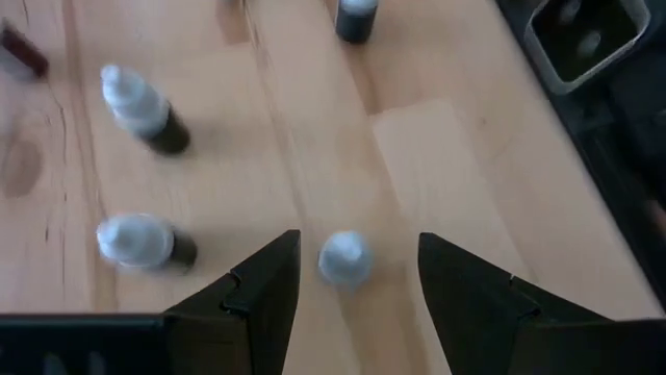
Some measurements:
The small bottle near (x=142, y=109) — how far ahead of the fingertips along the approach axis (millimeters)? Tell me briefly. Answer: Close to 25 mm.
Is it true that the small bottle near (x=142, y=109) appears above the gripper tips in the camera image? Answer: Yes.
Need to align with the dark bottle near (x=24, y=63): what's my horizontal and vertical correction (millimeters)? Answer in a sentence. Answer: I'd say 151 mm to the left and 58 mm up.
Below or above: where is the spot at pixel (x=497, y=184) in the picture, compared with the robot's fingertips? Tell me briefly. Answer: The spot at pixel (x=497, y=184) appears above the robot's fingertips in the picture.
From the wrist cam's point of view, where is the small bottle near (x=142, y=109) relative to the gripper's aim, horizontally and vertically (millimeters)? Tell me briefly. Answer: 79 mm to the left and 42 mm up.
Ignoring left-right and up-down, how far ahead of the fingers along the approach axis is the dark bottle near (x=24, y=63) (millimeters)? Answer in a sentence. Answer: I'd say 64 mm.
